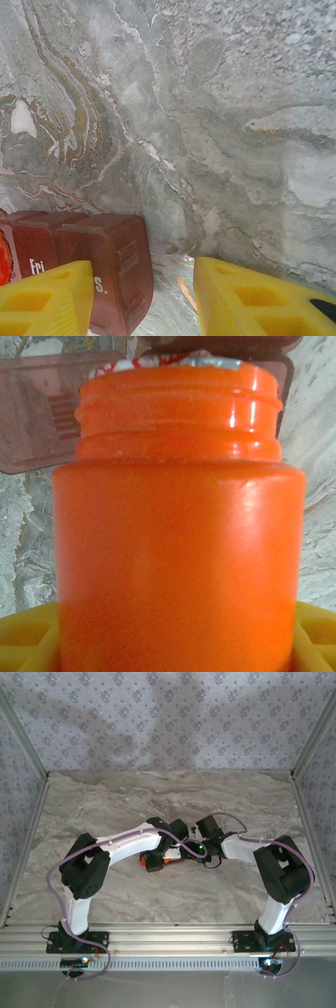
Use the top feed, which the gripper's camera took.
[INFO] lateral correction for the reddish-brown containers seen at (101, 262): left
